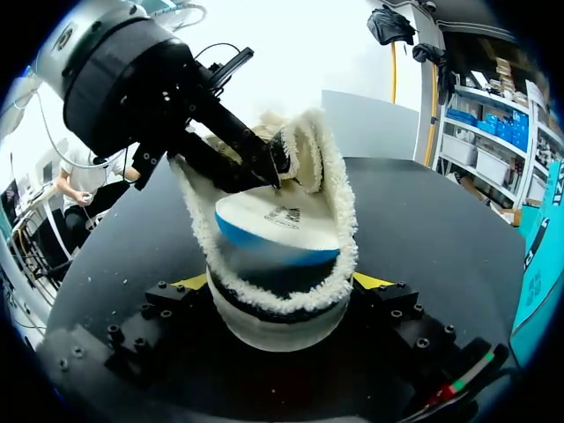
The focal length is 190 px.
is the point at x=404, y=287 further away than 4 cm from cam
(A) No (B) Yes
B
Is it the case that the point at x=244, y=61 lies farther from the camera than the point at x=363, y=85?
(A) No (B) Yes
A
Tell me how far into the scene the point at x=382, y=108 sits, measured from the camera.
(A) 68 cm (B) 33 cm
B
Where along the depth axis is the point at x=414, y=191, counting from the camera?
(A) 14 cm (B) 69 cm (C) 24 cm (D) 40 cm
C
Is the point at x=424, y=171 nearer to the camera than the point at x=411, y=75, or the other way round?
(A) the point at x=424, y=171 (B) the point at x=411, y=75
A
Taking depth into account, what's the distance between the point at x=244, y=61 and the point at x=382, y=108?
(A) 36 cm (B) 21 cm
A
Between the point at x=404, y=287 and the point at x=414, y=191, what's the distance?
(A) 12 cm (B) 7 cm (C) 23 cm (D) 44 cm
C
